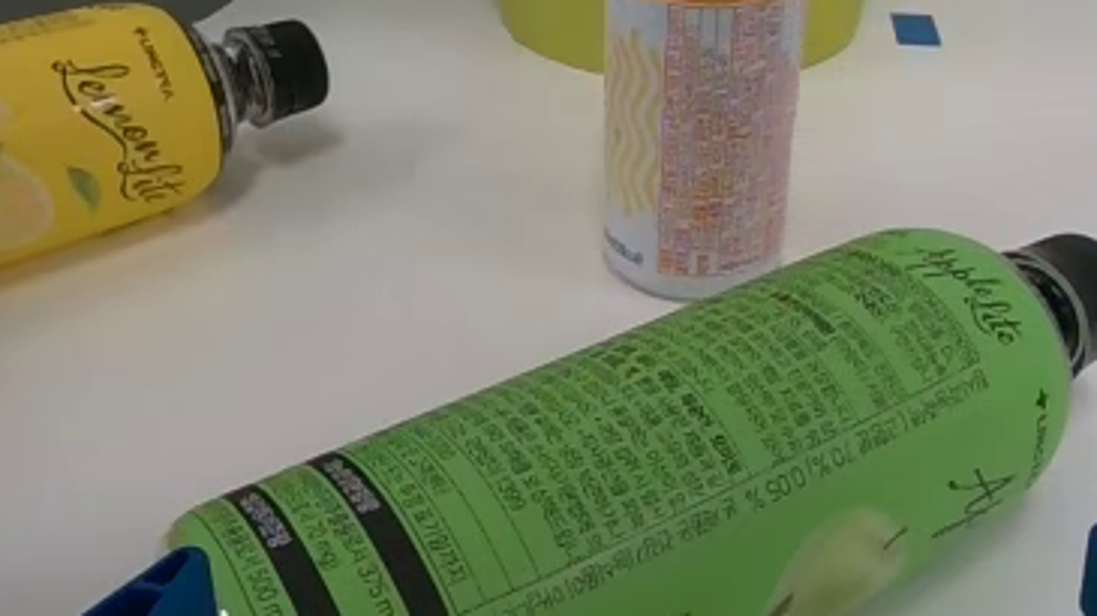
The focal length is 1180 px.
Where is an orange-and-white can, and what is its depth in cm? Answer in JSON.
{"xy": [707, 31], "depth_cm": 28.5}
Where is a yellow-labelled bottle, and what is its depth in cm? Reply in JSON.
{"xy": [82, 133], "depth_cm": 31.7}
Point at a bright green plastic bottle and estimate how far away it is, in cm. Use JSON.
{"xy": [659, 545], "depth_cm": 17.7}
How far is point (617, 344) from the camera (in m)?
0.208
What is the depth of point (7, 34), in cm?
32.0
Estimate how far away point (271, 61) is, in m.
0.368
